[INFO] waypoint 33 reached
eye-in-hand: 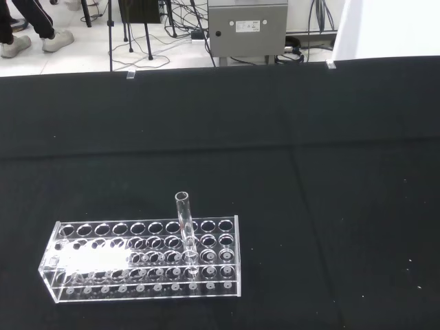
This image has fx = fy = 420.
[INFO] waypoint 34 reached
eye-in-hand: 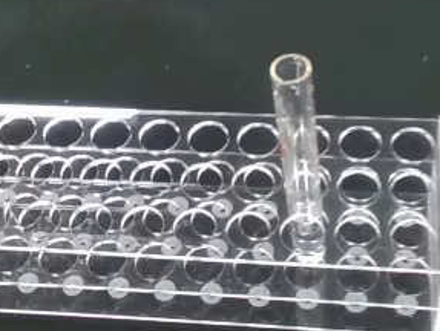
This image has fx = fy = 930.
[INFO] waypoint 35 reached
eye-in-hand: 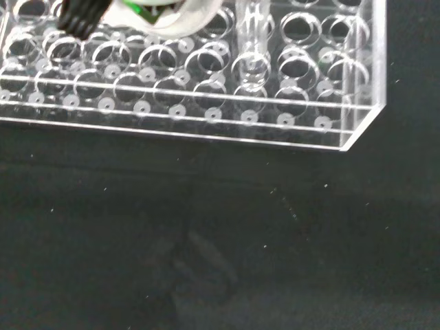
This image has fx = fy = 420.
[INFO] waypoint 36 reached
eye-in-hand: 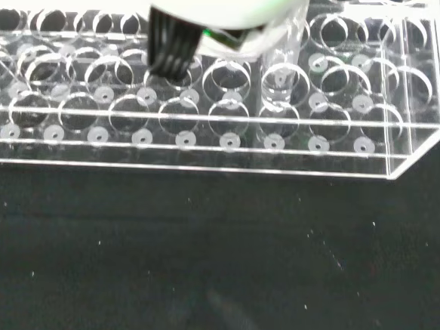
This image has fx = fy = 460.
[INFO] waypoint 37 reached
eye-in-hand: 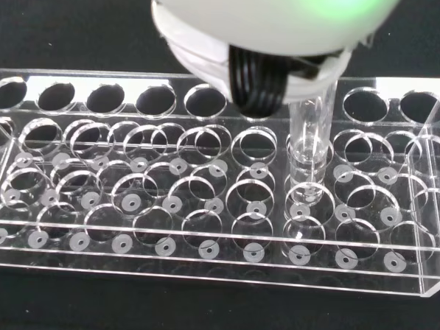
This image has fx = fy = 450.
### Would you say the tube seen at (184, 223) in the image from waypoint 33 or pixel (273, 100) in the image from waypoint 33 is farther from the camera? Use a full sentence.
Between the tube seen at (184, 223) in the image from waypoint 33 and pixel (273, 100) in the image from waypoint 33, the greater distance from the camera belongs to pixel (273, 100) in the image from waypoint 33.

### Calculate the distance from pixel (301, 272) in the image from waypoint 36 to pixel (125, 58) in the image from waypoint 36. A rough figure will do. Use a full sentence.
A string stretched from pixel (301, 272) in the image from waypoint 36 to pixel (125, 58) in the image from waypoint 36 would measure 15 centimetres.

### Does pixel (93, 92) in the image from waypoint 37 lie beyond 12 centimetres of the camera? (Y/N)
Y.

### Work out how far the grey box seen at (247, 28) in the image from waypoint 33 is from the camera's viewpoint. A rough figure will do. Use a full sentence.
The grey box seen at (247, 28) in the image from waypoint 33 sits 207 centimetres from the camera.

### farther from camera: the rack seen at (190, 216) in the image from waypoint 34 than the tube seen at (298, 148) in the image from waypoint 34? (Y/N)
Y.

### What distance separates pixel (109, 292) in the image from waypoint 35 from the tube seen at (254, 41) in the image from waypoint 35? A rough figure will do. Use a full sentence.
In the real scene, pixel (109, 292) in the image from waypoint 35 and the tube seen at (254, 41) in the image from waypoint 35 are separated by 17 centimetres, point to point.

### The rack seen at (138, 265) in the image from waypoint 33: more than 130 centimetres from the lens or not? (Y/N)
N.

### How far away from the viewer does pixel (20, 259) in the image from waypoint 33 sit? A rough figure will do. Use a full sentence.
Pixel (20, 259) in the image from waypoint 33 is at a depth of 62 centimetres.

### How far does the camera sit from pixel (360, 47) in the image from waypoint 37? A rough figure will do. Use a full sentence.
The z-distance from the camera to pixel (360, 47) in the image from waypoint 37 is 31 centimetres.

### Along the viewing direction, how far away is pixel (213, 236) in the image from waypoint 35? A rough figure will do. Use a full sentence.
The camera is separated from pixel (213, 236) in the image from waypoint 35 by 26 centimetres.

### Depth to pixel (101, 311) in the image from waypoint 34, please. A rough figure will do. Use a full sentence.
From where the picture was taken, pixel (101, 311) in the image from waypoint 34 is about 47 centimetres away.

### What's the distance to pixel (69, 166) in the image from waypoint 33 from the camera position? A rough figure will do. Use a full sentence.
The distance from the camera to pixel (69, 166) in the image from waypoint 33 is 78 centimetres.

